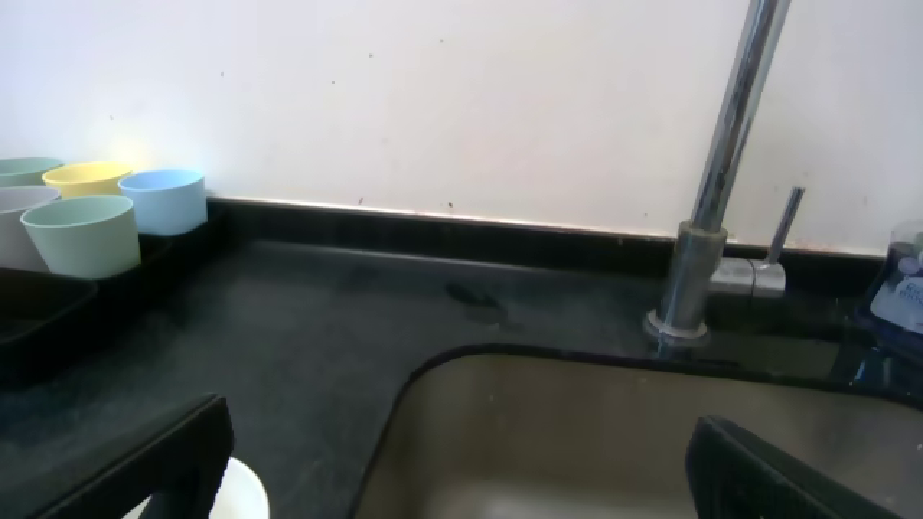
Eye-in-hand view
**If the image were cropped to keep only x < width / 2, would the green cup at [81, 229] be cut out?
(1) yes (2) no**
(2) no

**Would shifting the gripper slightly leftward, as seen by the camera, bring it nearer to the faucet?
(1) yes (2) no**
(2) no

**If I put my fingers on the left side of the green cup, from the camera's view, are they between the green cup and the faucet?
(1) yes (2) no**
(2) no

